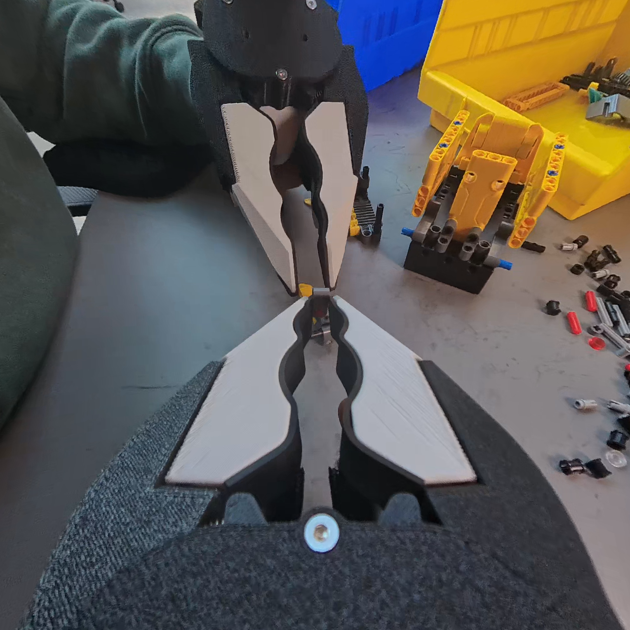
In terms of depth, which comes first from the camera: the blue bin located at (388, 18) or the spot at (379, 455)? The spot at (379, 455)
How far does the yellow bin located at (517, 58) sit from the spot at (441, 73)? ~12 centimetres
The yellow bin located at (517, 58) — depth? ~35 centimetres
How far back is the grey table located at (154, 300) relative to the grey connector located at (320, 292), as seen by the camera? ~7 centimetres
Is the spot at (47, 125) nearer than 60 centimetres to the camera or not? Answer yes or no. Yes
For the green sleeve located at (93, 78) and the spot at (381, 297), whose distance to the camera is larger? The green sleeve located at (93, 78)
How do the spot at (394, 142) and the spot at (365, 247) compare, which is closer to the camera? The spot at (365, 247)
The spot at (441, 73) is how far from the camera? ~31 centimetres
